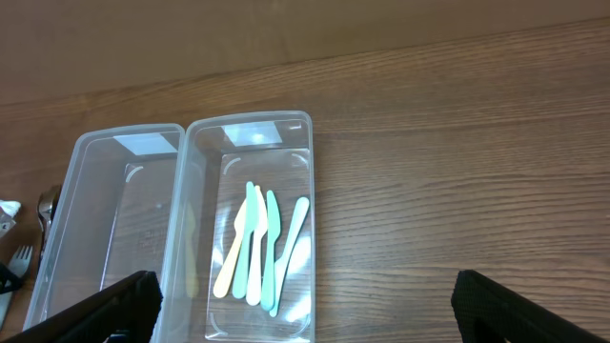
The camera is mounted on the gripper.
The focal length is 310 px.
Kindly provide the distance between the surface at (228, 83) and the surface at (488, 61). (Unit: cm)
Answer:
About 46.4 cm.
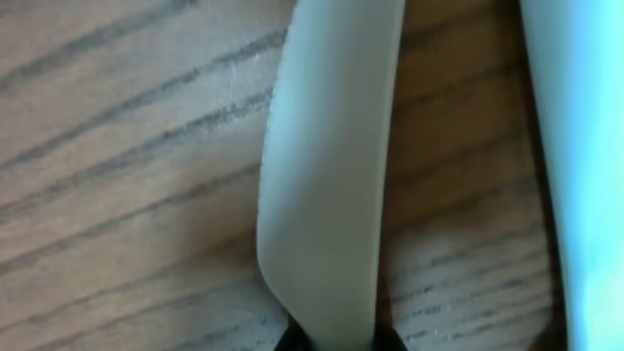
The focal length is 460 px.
Kindly provide the distance between the surface at (456, 207) and the surface at (201, 68). (Unit: cm)
Answer:
About 5.2 cm.
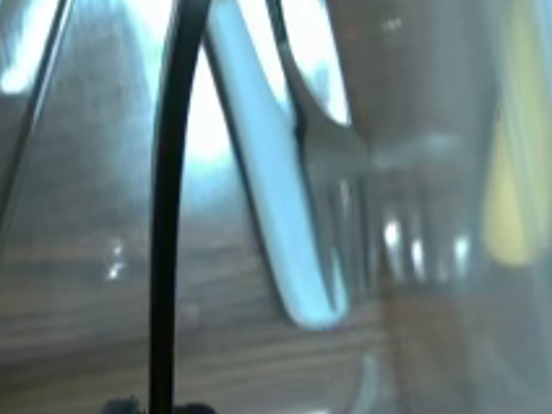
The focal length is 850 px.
Kindly provide the distance between the surface at (295, 331) and the surface at (9, 290). (Unit: cm)
Answer:
About 9.0 cm.
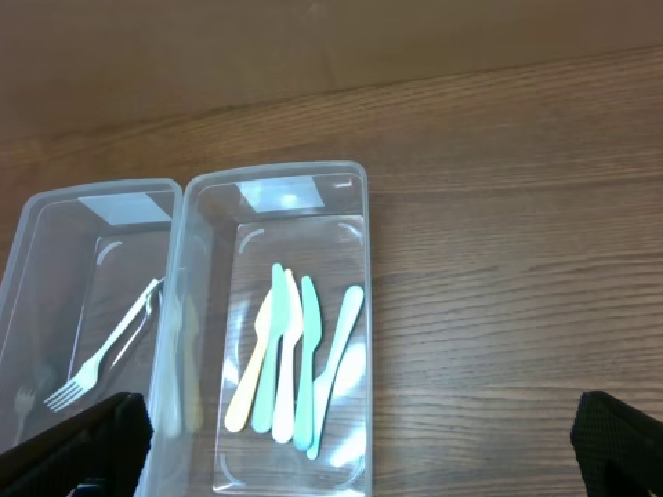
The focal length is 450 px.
Kindly provide the distance between the surface at (555, 383) and the surface at (613, 267). (Unit: cm)
Answer:
About 13.4 cm.
